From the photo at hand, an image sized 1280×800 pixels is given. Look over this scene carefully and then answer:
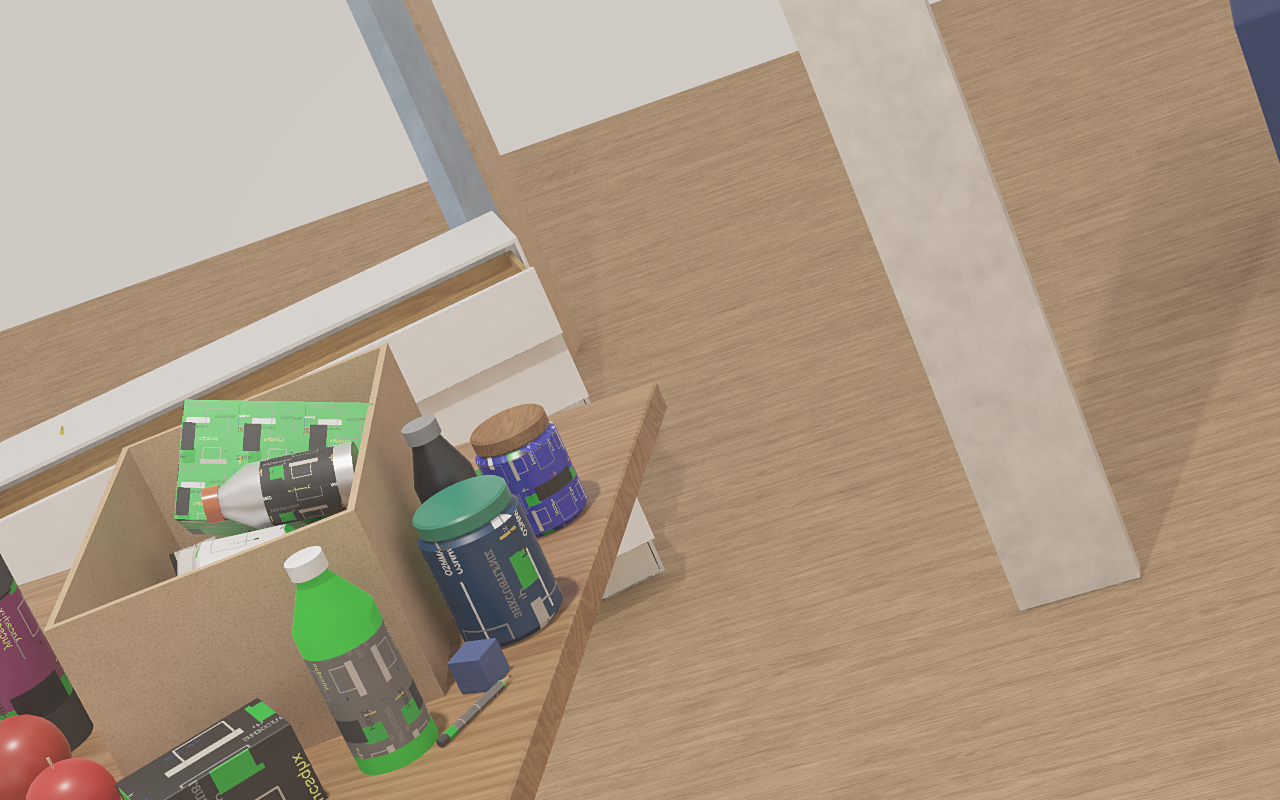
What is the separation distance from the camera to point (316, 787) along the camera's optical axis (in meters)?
1.961

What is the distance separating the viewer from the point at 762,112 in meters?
6.217

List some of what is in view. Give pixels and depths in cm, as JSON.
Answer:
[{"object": "bottle", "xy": [285, 488], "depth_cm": 213.4}]

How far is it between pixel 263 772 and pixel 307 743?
0.120 metres

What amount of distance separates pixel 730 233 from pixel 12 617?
3.387 metres

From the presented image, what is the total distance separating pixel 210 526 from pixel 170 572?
15.4cm

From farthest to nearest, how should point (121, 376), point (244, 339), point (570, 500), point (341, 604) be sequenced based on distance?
point (121, 376)
point (244, 339)
point (570, 500)
point (341, 604)

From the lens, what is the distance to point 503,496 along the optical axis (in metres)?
2.066

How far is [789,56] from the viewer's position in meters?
6.584

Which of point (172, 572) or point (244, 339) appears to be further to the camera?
point (244, 339)

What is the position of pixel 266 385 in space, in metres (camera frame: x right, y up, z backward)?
(-0.552, 0.021, -3.902)

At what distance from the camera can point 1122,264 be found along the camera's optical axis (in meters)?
4.467

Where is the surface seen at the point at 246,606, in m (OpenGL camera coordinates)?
(-0.300, -0.158, -2.017)

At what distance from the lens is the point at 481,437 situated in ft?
7.377

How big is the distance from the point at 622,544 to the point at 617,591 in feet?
0.653

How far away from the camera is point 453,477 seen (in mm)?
2132

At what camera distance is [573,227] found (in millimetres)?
5975

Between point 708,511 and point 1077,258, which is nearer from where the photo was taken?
point 708,511
